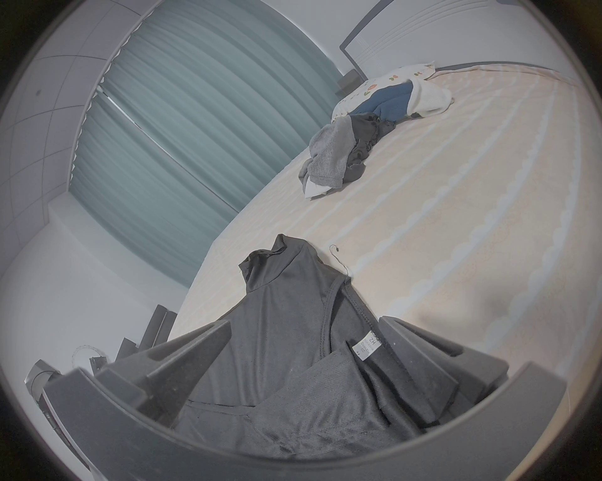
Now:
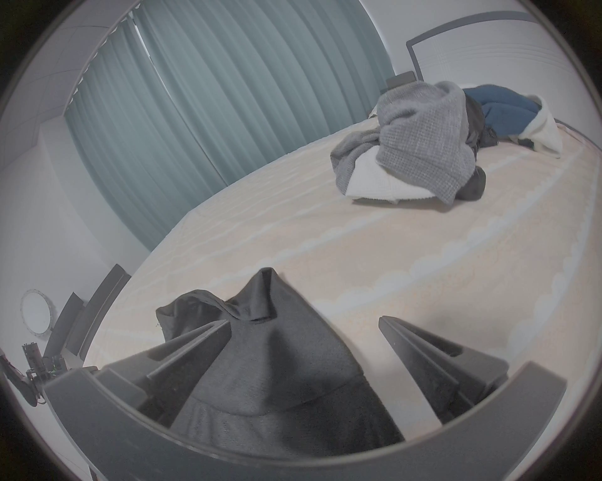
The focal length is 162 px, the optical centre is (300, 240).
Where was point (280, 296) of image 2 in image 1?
[286, 240]
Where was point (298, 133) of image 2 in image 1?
[280, 152]
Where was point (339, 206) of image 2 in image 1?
[306, 202]
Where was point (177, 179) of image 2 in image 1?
[194, 219]
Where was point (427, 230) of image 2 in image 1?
[332, 200]
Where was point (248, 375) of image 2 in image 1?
[280, 264]
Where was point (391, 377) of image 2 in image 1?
[316, 243]
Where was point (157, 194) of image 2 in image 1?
[179, 236]
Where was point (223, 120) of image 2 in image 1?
[217, 161]
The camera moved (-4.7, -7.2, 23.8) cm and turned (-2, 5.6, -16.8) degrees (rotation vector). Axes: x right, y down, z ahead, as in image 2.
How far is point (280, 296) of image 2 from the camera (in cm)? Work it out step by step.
Match in image 1: (286, 240)
Lens distortion: small
Without the rotation = (286, 240) rotated by (2, -5.6, 16.8) degrees = (272, 228)
Parallax in y = 228 − 296 = -68 px
Pixels from centre = 228 − 240 = -12 px
Depth = (focal length × move down − pixels from centre × move ahead) / parallax = (162 × (-7.2) − (-12) × 23.8) / (-68) = (-1166.4 − (-285.6)) / (-68) = -880.8 / (-68) = 13.0 cm
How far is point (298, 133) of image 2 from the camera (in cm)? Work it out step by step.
Match in image 1: (280, 152)
Lens distortion: too large to triangulate
Depth by eye ≈ 114.7 cm
